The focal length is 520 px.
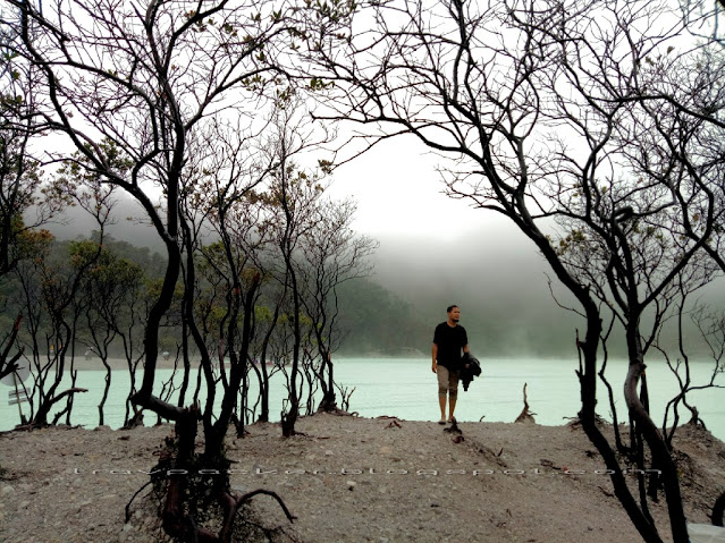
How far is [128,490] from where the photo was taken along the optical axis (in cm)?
424

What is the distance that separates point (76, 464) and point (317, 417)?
410 centimetres

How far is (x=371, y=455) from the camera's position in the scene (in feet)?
19.6

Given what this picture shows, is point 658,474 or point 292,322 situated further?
point 292,322

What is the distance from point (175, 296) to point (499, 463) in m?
9.67

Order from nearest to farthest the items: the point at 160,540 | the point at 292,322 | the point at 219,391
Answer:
the point at 160,540
the point at 292,322
the point at 219,391

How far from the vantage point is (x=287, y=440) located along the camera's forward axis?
20.9ft

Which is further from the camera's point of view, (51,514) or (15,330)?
(15,330)

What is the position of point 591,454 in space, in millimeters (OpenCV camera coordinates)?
(3350, 2671, 7590)

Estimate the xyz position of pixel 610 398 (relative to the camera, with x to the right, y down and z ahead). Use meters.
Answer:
(2.23, 1.14, 4.66)

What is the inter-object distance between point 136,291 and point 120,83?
979 centimetres

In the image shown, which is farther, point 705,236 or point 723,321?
point 723,321

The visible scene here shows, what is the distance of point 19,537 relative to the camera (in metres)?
3.49

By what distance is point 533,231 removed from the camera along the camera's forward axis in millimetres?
3118

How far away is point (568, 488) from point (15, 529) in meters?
5.70

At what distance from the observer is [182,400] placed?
23.5 feet

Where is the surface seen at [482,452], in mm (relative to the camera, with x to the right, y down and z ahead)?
(1518, 2294, 6556)

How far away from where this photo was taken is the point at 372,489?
5059 millimetres

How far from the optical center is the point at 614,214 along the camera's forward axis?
11.3 ft

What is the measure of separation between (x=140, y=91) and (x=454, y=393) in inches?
259

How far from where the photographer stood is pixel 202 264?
10.9 m

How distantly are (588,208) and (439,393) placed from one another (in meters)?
5.26

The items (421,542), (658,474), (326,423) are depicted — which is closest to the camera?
(421,542)
